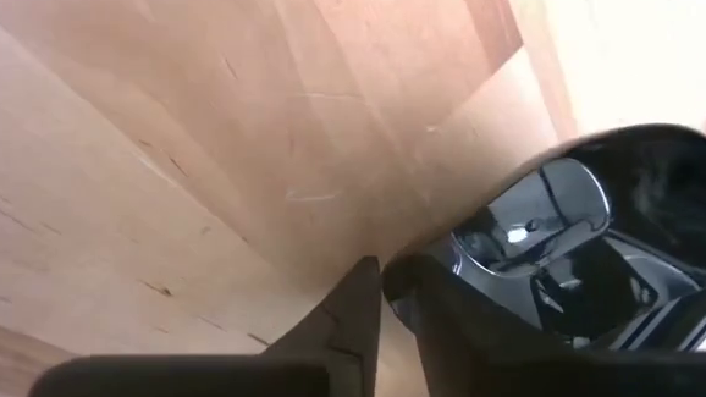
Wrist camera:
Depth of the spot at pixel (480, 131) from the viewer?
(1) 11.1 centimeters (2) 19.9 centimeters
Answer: 1
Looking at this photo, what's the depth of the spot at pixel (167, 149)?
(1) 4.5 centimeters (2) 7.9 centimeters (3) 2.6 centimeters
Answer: 2
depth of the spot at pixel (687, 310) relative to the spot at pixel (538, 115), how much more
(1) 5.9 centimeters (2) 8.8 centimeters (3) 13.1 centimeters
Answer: 1
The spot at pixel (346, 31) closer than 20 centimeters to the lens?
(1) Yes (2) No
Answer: 1
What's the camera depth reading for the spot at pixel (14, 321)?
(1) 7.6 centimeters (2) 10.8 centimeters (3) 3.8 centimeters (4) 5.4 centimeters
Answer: 1
